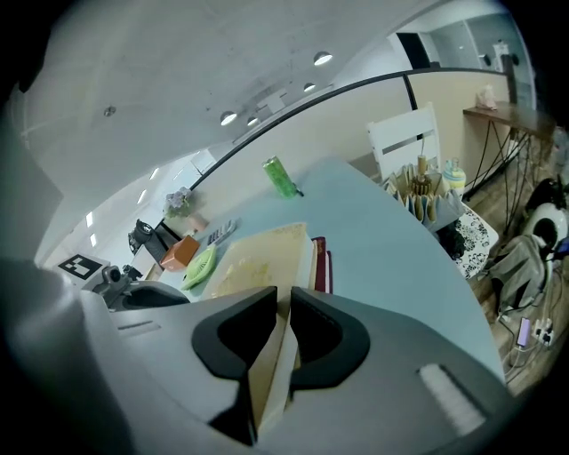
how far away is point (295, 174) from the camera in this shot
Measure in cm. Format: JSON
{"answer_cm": 63.3}
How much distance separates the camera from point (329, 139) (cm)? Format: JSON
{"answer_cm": 54.6}
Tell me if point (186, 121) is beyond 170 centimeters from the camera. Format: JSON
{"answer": true}
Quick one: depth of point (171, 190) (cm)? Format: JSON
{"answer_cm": 434.7}
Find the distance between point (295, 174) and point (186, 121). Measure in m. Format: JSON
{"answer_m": 4.636}
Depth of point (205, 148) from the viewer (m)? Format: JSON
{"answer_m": 3.843}
